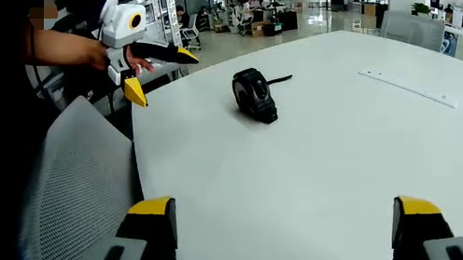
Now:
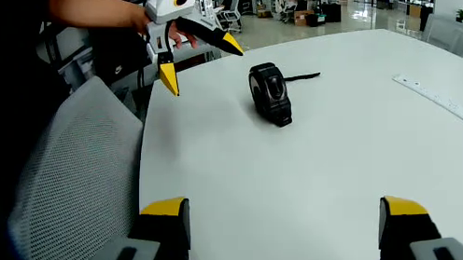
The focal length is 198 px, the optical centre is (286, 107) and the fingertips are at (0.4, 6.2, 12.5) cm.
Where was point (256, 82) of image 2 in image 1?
[241, 86]
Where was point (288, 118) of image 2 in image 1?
[275, 115]
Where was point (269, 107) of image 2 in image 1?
[256, 107]
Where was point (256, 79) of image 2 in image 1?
[241, 84]
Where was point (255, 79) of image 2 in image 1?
[240, 84]
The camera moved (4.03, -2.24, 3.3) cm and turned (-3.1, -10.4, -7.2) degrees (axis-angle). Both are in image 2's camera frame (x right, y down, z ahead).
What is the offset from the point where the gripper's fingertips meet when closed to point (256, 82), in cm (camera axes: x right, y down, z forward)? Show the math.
Same point in image 1: (241, 86)
Lens distortion: small
Without the rotation = (241, 86) rotated by (3.1, 10.4, 7.2) degrees = (281, 73)
Disparity in x = 281 - 256 = 25 px
Pixels from centre = 281 - 286 = -5 px
Depth = (focal length · move right - pixels from centre · move ahead) / disparity = (198 · 4.03 - (-5) · 3.3) / 25 = (797.94 - (-16.5)) / 25 = 814.44 / 25 = 32.6 cm
Right of the camera ≈ -5.1 cm
Down from the camera ≈ -4.3 cm
Offset = (right, down, depth) - fingertips = (-5.1, -4.3, 32.6) - (0.4, 6.2, 12.5) = (-5.5, -10.5, 20.1) cm
If I closed now, would that point be between the fingertips? no
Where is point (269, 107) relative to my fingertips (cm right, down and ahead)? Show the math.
Same point in image 1: (256, 107)
Lens distortion: small
Without the rotation = (256, 107) rotated by (3.1, 10.4, 7.2) degrees = (293, 95)
Disparity in x = 293 - 269 = 24 px
Pixels from centre = 293 - 286 = 7 px
Depth = (focal length · move right - pixels from centre · move ahead) / disparity = (198 · 4.03 - 7 · 3.3) / 24 = (797.94 - 23.1) / 24 = 774.84 / 24 = 32.3 cm
Right of the camera ≈ -2.9 cm
Down from the camera ≈ -0.1 cm
Offset = (right, down, depth) - fingertips = (-2.9, -0.1, 32.3) - (0.4, 6.2, 12.5) = (-3.3, -6.3, 19.8) cm
If I closed now, would that point be between the fingertips? no
